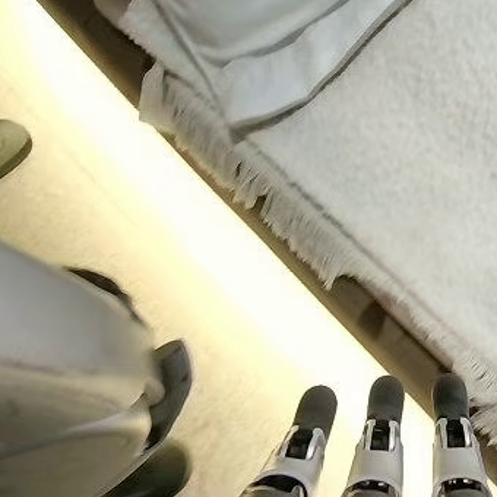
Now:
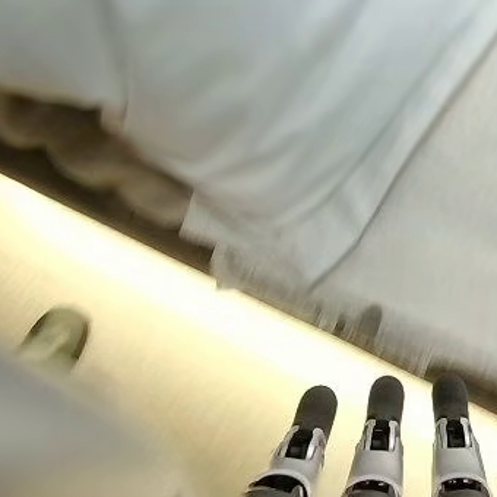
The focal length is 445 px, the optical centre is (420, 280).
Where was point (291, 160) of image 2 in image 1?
out of view
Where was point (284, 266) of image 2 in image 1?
[217, 103]
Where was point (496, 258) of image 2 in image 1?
[457, 159]
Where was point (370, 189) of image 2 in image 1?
[340, 38]
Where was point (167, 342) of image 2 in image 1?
[100, 191]
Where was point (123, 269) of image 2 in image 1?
[87, 105]
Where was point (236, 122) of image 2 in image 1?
out of view
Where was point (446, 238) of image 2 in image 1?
[408, 122]
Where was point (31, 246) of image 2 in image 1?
[8, 54]
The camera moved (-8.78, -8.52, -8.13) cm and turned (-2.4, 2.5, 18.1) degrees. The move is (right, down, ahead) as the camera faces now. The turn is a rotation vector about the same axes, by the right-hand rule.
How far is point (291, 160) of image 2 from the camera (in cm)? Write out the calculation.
Same point in image 1: out of view, so can't triangulate
Depth ≈ 38.6 cm
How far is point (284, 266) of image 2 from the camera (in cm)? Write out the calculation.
Same point in image 1: (217, 103)
Lens distortion: small
Corrected for the turn = (217, 103) rotated by (2.4, -2.5, -18.1) degrees = (140, 155)
Disparity in x = 140 - 284 = -144 px
Pixels from centre = 140 - 420 = -280 px
Depth = (focal length · move right - pixels from centre · move ahead) / disparity = (445 · (-8.78) - (-280) · (-8.13)) / (-144) = (-3907.1 - 2276.4) / (-144) = -6183.5 / (-144) = 42.9 cm
